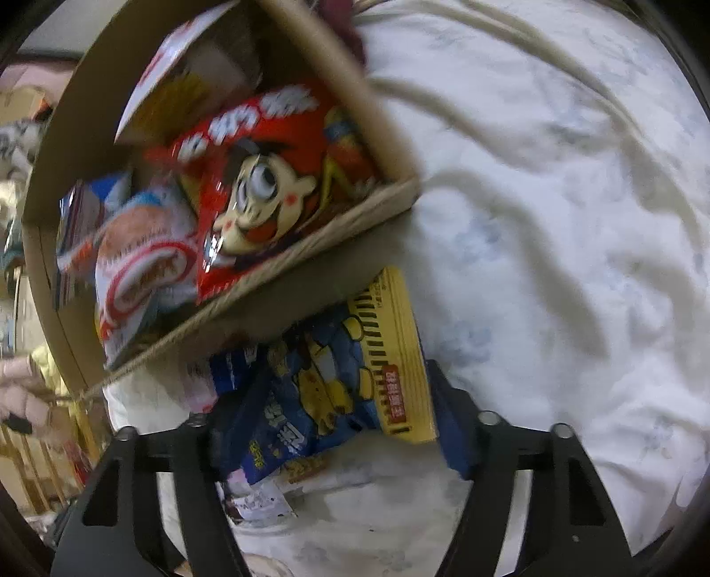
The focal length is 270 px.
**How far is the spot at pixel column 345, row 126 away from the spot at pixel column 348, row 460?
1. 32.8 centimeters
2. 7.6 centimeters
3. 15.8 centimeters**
3

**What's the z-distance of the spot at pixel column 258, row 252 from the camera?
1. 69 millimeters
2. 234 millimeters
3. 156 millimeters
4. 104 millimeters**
4

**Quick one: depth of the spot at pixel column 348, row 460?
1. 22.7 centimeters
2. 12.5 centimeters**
2

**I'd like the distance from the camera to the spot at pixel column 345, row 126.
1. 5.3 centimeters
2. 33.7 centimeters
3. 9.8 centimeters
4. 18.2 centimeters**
3

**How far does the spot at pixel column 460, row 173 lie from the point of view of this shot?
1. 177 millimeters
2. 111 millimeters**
2

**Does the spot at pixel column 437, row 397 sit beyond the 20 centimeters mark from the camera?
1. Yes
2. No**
2

